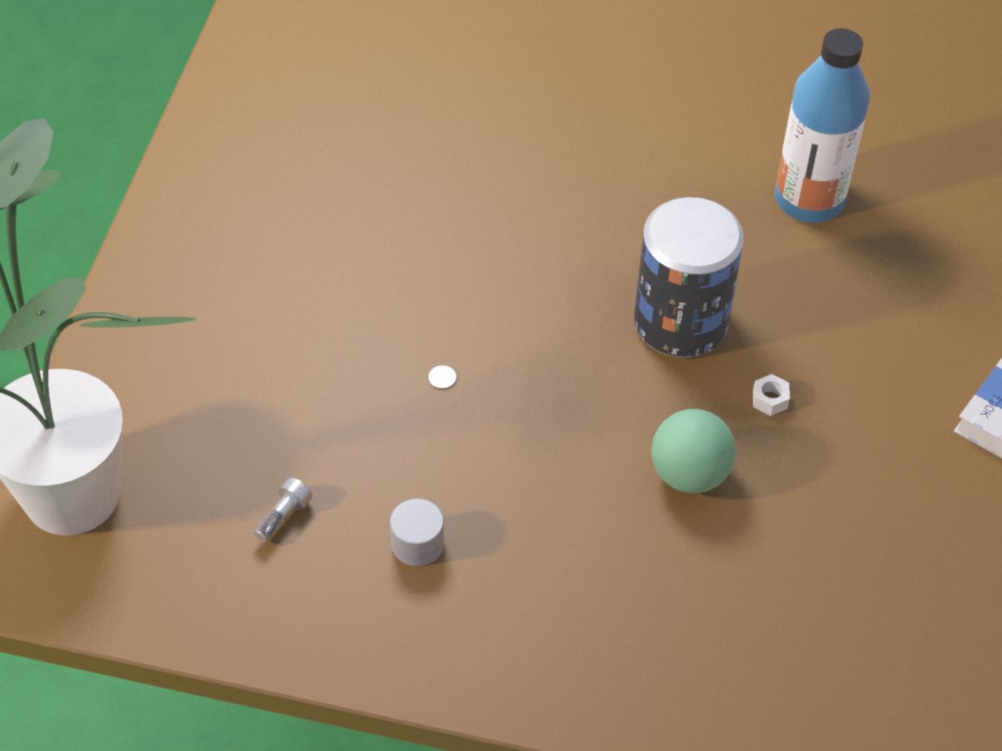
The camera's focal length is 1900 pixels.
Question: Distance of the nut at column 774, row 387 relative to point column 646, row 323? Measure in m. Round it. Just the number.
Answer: 0.1

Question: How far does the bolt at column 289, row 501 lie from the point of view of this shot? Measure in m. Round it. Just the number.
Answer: 1.4

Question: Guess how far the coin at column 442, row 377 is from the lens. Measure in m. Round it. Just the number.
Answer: 1.5

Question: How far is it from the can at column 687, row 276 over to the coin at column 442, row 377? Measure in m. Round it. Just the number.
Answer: 0.2

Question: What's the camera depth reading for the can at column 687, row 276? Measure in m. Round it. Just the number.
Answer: 1.4

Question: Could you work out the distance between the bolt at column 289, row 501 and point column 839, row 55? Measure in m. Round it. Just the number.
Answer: 0.5

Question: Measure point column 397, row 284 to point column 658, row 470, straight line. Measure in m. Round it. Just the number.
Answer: 0.3

